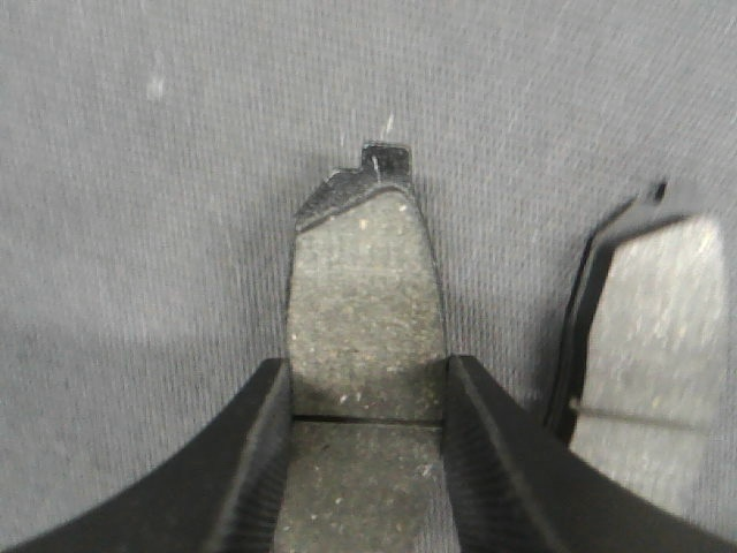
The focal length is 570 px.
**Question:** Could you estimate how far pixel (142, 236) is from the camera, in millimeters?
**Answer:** 160

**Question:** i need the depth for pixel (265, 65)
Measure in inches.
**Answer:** 6.1

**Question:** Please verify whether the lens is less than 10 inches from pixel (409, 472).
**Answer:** Yes

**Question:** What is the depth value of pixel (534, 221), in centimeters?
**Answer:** 15.9

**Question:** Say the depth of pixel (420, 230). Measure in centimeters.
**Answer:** 12.9

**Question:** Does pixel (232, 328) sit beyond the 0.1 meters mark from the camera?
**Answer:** Yes

